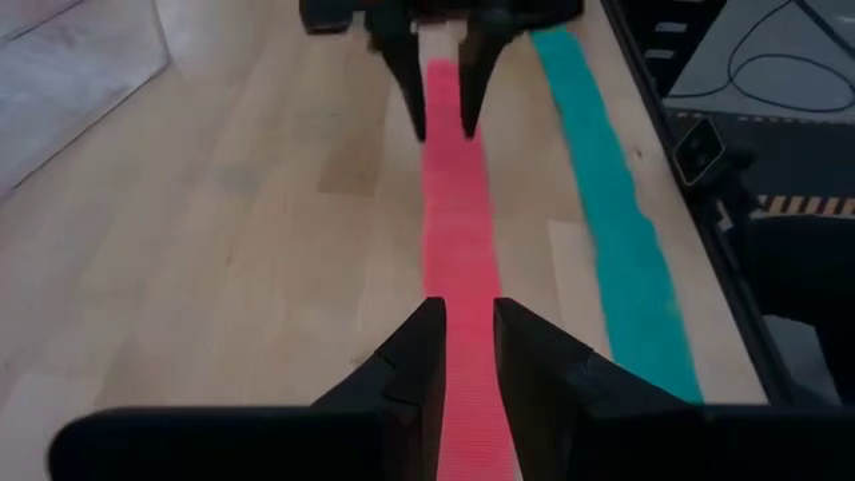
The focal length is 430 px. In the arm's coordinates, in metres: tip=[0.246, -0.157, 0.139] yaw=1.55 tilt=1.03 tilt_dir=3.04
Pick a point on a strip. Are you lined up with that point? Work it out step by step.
Strip: at (456, 229)
Where the gripper would land if lowered vertically: (410, 458)
Gap right in the picture: about 0.029 m
Gap up in the picture: about 0.157 m
Picture right, in the arm's axes = (cos(yaw), sin(yaw)) = (cos(1.55), sin(1.55)) = (0.021, 1.000)
Picture up, in the arm's axes = (-sin(yaw), cos(yaw)) = (-1.000, 0.021)
Move = gap right * picture right + gap up * picture up = 0.029 * (0.021, 1.000) + 0.157 * (-1.000, 0.021) = (-0.156, 0.032) m
New position = tip + move = (0.246, -0.157) + (-0.156, 0.032) = (0.090, -0.125) m
Distance to move = sqrt((-0.156)^2 + 0.032^2) = 0.159 m
Lined up (within 0.02 m)? 0.159 >= 0.02, so no
